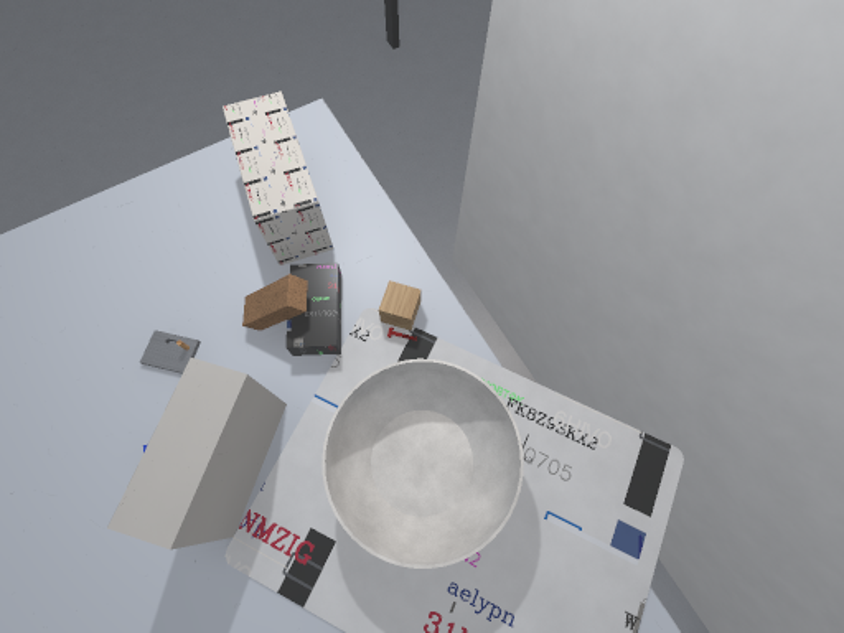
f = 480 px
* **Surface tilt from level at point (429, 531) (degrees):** 44°
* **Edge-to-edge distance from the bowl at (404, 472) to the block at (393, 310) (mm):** 70 millimetres
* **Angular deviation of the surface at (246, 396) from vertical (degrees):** 1°
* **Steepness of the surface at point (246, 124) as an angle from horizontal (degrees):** 0°
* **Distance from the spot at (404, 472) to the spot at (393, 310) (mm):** 204 millimetres
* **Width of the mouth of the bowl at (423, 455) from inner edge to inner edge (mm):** 213 millimetres
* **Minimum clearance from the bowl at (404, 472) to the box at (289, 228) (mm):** 221 millimetres
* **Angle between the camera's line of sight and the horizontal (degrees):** 69°
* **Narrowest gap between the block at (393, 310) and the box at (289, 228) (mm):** 113 millimetres
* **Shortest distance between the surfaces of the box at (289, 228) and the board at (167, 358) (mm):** 152 millimetres
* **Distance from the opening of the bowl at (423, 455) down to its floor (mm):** 79 millimetres
